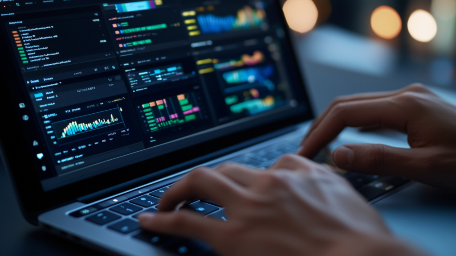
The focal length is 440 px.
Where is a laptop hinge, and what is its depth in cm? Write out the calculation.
Position in the image: (181, 167)
Endpoints: (79, 200), (298, 125)
Size in the image = √((298 − 79)² + (200 − 125)²) = 231 px
Real size ≈ 18.9 cm
Distance from the camera = focal length × real size ÷ size in the image = 440 × 18.9 ÷ 231 = 36.0 cm
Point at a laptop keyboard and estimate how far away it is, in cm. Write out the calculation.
Position in the image: (149, 201)
Endpoints: (72, 215), (407, 180)
Size in the image = √((407 − 72)² + (215 − 180)²) = 337 px
Real size ≈ 23.4 cm
Distance from the camera = focal length × real size ÷ size in the image = 440 × 23.4 ÷ 337 = 30.6 cm
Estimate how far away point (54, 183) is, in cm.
30.8
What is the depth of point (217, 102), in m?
0.400
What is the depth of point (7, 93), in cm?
30.1
